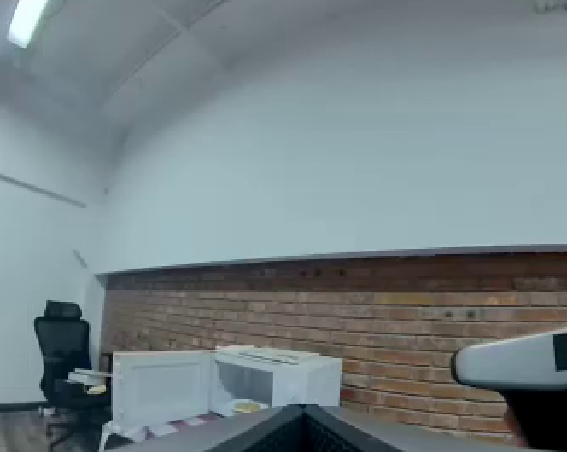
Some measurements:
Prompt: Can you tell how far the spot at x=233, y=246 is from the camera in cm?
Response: Approx. 134 centimeters

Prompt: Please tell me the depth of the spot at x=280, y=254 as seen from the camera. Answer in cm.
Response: Approx. 116 centimeters

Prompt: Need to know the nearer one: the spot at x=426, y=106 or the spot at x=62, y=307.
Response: The spot at x=426, y=106

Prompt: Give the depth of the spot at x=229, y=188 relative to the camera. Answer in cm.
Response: Approx. 151 centimeters

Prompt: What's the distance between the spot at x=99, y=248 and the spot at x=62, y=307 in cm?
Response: Approx. 78 centimeters

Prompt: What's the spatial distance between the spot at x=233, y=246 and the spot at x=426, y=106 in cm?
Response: Approx. 114 centimeters

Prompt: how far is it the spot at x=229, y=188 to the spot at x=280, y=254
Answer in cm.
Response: Approx. 58 centimeters

